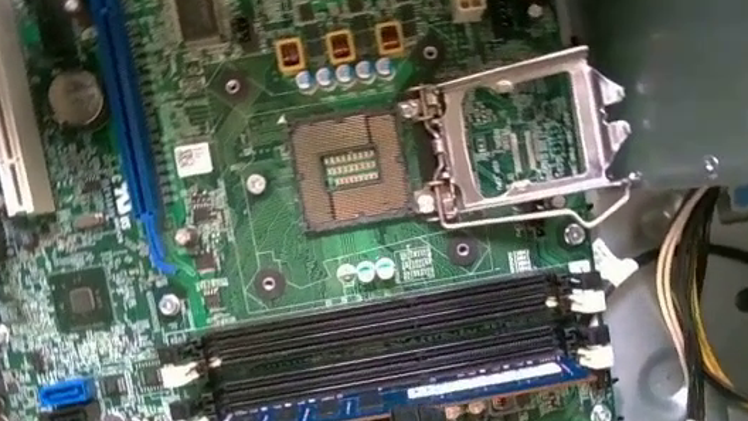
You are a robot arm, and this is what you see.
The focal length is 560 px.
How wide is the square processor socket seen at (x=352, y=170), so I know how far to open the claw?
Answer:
Approximately 4.0 centimeters
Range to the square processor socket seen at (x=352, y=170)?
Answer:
Approximately 21.2 centimeters
